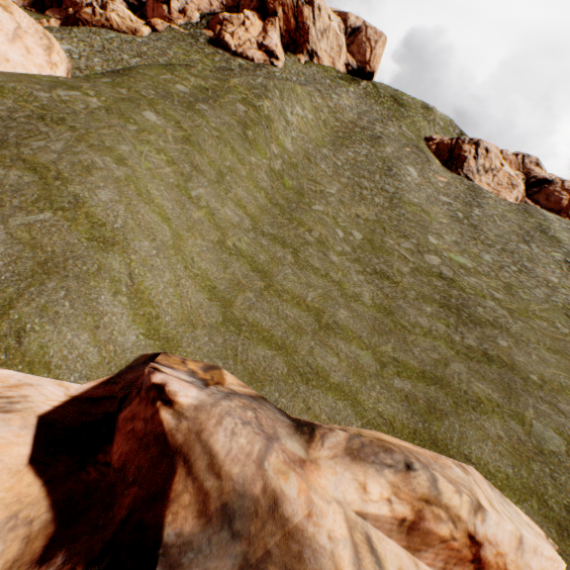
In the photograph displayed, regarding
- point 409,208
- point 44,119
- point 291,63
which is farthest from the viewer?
point 291,63

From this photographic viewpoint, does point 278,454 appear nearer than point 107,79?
Yes

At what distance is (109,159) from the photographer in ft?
43.5

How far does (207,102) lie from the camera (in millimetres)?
24170

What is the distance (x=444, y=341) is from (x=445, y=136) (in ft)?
198

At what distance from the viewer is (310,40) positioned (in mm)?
57733

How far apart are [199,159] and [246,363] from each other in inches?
500

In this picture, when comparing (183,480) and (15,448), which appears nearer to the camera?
(183,480)

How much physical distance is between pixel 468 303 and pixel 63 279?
19782 millimetres

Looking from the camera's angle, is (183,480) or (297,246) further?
(297,246)

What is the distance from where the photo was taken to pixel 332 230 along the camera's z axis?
21.4m

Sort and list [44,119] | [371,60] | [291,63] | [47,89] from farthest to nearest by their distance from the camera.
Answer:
1. [371,60]
2. [291,63]
3. [47,89]
4. [44,119]

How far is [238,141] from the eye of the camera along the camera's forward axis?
2284cm

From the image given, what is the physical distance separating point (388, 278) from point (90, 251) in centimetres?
1520

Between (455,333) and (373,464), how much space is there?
11430 millimetres

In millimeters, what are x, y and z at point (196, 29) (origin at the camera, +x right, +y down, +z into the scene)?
(-15045, -43728, 54969)

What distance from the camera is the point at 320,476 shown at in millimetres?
6446

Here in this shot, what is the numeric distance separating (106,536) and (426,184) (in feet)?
126

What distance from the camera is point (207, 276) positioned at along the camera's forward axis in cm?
1312

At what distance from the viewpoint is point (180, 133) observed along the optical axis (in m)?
19.0

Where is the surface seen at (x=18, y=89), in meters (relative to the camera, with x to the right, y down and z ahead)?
(-12.74, -9.36, 15.66)

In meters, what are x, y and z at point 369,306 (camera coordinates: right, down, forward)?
(4.42, 1.11, 16.31)

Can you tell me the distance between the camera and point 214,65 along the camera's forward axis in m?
47.5
